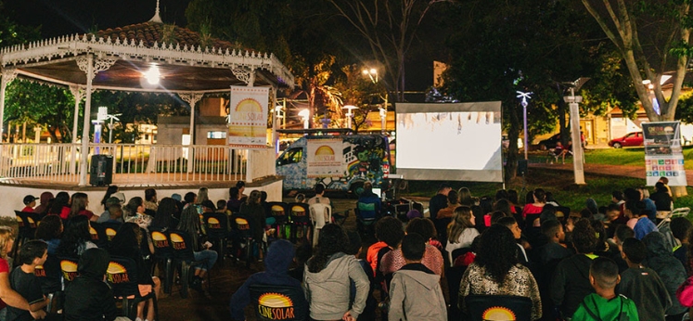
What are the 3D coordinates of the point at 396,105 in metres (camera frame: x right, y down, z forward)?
(1.47, -1.62, 13.96)

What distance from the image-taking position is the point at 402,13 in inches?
919

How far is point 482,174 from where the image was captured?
45.3 ft

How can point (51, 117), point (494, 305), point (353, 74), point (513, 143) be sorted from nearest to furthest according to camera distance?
point (494, 305) < point (513, 143) < point (51, 117) < point (353, 74)

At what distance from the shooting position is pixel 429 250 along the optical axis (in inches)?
190

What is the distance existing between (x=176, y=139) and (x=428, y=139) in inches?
709

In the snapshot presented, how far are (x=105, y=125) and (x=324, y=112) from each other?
16701 millimetres

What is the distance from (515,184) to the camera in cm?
2272

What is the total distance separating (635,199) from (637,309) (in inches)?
214

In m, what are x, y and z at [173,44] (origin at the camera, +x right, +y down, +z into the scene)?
(-4.67, -3.12, 12.77)

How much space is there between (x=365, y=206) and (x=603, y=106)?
116ft

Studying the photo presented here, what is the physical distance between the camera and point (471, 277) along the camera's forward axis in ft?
13.0

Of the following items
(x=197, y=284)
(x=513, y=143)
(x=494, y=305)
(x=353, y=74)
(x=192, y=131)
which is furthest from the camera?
(x=353, y=74)

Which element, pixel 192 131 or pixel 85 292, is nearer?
pixel 85 292

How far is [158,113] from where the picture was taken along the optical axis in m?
34.1

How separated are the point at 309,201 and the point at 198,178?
620 cm

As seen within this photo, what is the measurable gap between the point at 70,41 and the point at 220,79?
4969 millimetres

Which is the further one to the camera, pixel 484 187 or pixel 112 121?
pixel 112 121

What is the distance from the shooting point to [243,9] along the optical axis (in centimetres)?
2758

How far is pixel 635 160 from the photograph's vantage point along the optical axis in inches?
1074

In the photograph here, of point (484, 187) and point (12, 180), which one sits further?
point (484, 187)

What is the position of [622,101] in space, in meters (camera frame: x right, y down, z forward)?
(18.92, -4.02, 32.87)

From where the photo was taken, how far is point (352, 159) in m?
19.5
